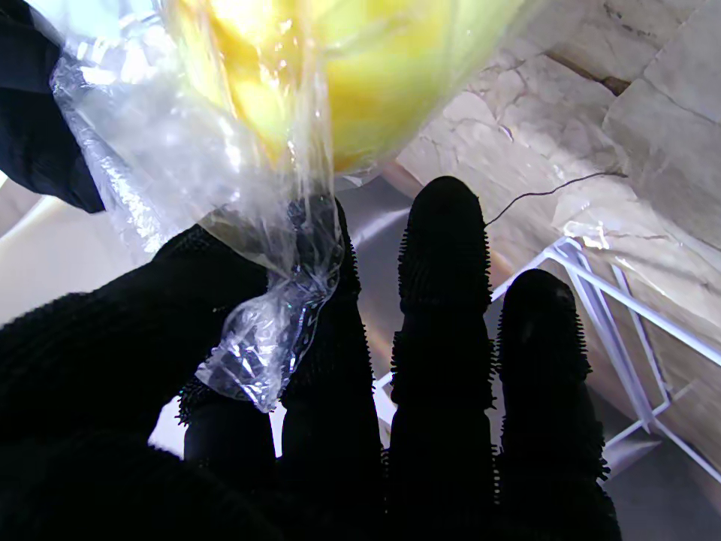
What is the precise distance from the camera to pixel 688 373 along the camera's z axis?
0.281m

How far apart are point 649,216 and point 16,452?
0.695ft

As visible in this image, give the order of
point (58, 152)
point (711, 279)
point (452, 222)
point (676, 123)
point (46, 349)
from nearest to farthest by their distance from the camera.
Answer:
point (46, 349), point (452, 222), point (676, 123), point (711, 279), point (58, 152)

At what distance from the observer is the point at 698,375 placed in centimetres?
27.0

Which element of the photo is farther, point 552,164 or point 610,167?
point 552,164

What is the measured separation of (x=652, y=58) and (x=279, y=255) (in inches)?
4.86

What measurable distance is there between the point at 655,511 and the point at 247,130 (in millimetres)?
500

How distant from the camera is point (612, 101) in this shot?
0.149 m

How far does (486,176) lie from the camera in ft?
1.054

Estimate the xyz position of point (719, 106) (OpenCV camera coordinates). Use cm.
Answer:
(9.9, -4.5, 11.6)

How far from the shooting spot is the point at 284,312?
0.106m

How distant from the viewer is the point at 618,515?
397 millimetres

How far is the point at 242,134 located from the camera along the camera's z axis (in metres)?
0.098

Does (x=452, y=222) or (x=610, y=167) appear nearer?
(x=452, y=222)

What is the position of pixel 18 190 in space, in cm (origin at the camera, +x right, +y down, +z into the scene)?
(-80.5, -18.8, 94.1)

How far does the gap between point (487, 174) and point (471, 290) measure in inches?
9.37

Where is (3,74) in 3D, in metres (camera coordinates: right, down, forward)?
(-0.139, -0.077, 0.157)

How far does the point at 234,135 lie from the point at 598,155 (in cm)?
15.4

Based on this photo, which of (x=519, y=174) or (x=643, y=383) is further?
(x=643, y=383)

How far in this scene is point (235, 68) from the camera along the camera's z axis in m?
0.093

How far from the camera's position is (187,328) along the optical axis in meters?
0.069

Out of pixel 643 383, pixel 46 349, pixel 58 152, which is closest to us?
pixel 46 349

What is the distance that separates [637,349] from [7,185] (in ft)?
4.171
